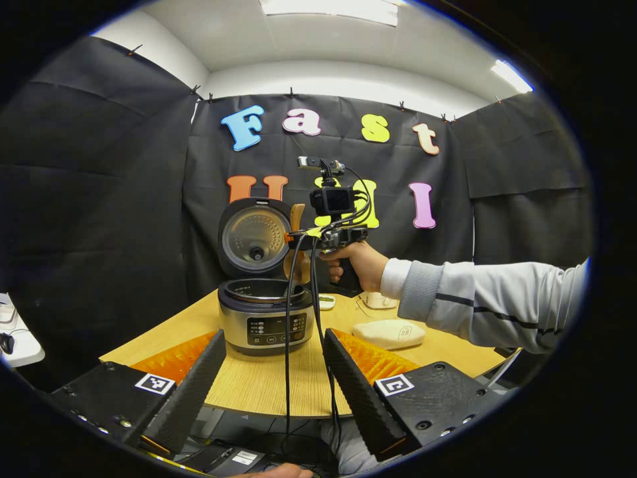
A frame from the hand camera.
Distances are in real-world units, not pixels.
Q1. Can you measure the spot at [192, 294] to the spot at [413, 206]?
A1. about 1390 mm

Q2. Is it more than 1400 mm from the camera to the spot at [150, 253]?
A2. no

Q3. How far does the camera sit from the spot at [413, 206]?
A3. about 1151 mm

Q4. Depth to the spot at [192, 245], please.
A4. about 995 mm

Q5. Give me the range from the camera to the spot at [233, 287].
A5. about 504 mm

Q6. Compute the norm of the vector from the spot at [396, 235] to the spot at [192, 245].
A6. about 1126 mm

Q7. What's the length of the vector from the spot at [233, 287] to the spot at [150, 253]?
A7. about 620 mm

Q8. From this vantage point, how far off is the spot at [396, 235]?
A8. about 1138 mm

